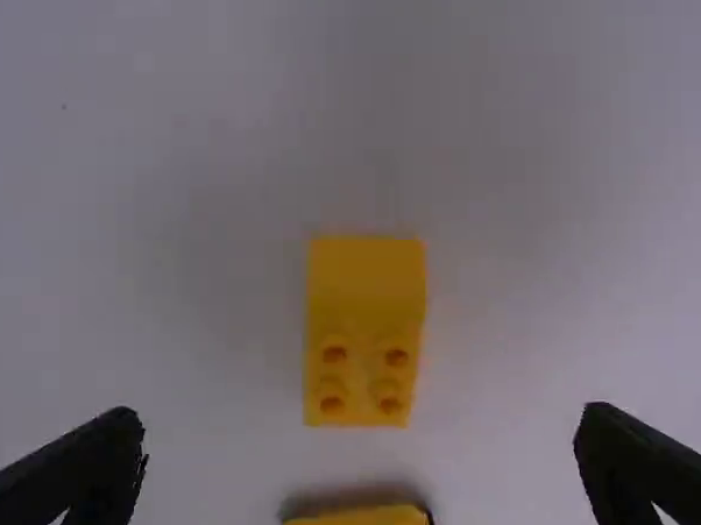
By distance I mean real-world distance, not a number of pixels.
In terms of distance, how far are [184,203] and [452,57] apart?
0.237 feet

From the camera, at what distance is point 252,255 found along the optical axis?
12.1 centimetres

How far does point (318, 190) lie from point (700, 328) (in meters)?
0.123

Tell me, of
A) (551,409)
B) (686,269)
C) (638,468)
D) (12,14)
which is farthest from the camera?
(551,409)

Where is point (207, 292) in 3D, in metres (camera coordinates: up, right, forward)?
(-0.008, -0.039, 0.126)

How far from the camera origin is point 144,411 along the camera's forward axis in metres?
0.144

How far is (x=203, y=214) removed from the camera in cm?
11.6

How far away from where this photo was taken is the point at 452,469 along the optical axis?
0.526 ft

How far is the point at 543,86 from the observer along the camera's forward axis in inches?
4.09

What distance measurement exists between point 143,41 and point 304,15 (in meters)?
0.035

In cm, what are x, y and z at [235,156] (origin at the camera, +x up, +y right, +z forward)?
(2.5, -2.7, 10.9)

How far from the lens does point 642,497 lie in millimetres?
76

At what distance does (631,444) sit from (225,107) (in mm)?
104

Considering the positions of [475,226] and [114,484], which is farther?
[475,226]

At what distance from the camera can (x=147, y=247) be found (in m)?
0.119

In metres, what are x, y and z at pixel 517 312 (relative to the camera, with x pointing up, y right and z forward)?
(-0.015, 0.049, 0.132)

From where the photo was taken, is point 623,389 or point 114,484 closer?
point 114,484

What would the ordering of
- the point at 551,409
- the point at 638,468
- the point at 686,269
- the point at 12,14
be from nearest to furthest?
the point at 638,468 → the point at 12,14 → the point at 686,269 → the point at 551,409

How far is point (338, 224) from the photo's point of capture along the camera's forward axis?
0.118 meters

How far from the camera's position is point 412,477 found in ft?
0.530

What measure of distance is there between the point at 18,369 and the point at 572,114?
6.60 inches

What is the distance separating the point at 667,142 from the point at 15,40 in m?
0.151
